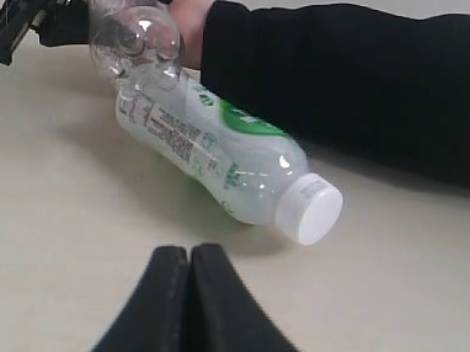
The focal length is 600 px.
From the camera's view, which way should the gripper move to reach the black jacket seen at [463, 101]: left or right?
Right.
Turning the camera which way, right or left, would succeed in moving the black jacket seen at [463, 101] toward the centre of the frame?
Right.
